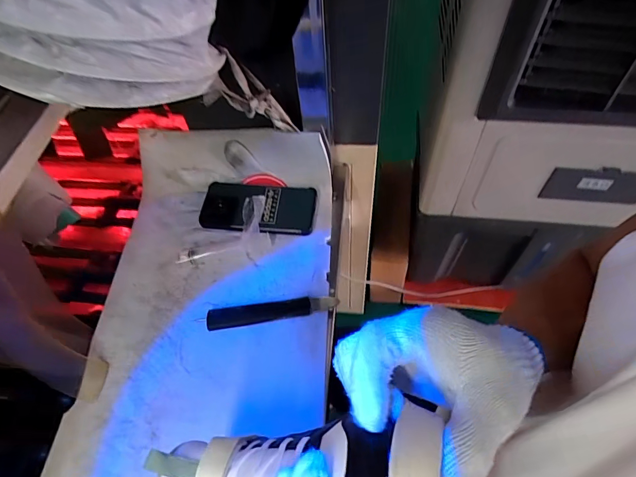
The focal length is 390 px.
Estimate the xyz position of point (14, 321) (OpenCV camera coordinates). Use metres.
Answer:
(-0.299, 0.083, 0.395)

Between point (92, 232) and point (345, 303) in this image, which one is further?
point (345, 303)

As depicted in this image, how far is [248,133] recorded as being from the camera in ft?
2.000

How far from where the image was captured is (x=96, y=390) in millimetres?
466

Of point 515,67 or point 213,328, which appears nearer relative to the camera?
point 213,328

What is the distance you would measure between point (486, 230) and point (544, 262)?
0.748 feet

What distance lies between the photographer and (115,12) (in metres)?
0.285

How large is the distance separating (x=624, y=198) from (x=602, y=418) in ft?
2.388

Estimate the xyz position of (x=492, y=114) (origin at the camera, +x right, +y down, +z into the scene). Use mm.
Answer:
(280, -197, 632)

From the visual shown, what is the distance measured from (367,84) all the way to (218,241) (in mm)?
449

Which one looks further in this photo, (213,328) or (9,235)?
(213,328)

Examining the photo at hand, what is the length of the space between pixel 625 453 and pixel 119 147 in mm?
827

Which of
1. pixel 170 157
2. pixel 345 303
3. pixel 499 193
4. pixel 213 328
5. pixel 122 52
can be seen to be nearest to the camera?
pixel 122 52

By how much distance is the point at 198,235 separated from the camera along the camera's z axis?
0.579 m

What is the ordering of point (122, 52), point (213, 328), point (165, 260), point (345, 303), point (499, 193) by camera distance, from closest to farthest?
point (122, 52), point (213, 328), point (165, 260), point (499, 193), point (345, 303)

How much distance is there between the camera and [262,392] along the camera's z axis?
1.521ft

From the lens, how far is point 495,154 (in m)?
0.708

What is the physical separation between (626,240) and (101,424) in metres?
0.527

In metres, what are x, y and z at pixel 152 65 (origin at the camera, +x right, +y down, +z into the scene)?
(-0.131, -0.137, 0.327)

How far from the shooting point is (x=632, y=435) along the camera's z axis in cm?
19.0

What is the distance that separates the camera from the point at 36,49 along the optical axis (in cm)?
29.0

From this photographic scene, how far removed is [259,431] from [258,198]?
28.9 cm

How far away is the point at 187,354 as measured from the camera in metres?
0.488
